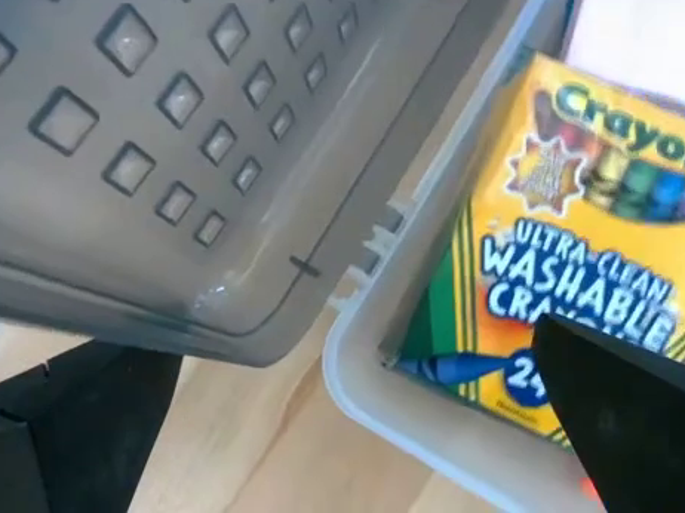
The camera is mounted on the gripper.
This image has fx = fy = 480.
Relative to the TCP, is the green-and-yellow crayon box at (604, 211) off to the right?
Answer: Yes
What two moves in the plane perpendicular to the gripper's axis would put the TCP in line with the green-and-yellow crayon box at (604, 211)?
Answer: Go 2.7 in to the right and 0.8 in up.
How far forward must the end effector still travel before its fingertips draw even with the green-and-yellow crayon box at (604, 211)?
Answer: 1.2 in along the approach axis.
